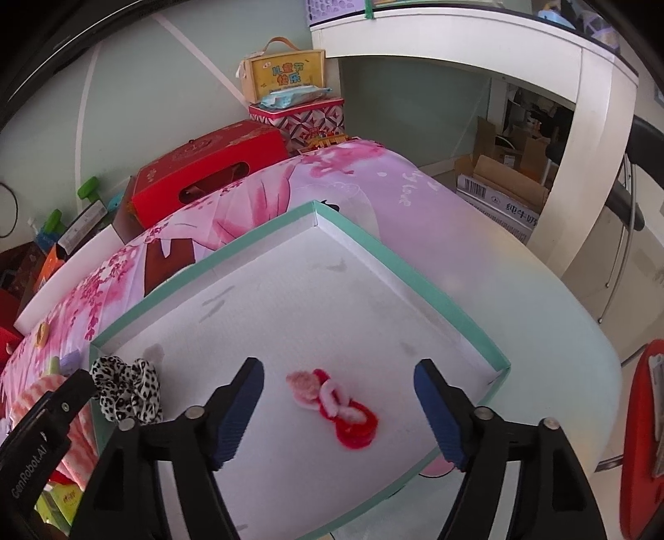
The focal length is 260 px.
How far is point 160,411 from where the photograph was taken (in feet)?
0.468

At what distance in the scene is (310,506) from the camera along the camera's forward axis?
118 mm

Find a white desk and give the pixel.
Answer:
(457, 46)

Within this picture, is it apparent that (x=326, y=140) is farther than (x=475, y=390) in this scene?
Yes

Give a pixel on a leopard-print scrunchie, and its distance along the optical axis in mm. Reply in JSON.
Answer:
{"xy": [129, 391], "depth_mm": 144}

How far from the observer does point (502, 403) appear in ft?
0.468

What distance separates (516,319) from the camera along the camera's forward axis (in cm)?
18.3

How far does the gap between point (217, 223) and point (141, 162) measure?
496 mm

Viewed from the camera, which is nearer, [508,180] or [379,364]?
[379,364]

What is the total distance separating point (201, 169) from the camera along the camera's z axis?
1.320ft

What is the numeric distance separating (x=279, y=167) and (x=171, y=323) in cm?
29.8

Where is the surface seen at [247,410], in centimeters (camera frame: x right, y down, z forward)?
(-3.5, 4.6, 8.9)

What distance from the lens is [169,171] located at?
0.383 m

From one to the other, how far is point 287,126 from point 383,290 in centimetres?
50.1

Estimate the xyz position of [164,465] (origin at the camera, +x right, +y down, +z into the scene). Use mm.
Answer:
(-133, 134, 130)

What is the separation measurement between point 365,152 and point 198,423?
16.97 inches

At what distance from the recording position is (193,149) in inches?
17.82

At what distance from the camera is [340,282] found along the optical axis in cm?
22.0

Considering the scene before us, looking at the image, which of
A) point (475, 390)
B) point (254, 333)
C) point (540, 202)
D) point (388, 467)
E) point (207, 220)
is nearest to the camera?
point (388, 467)
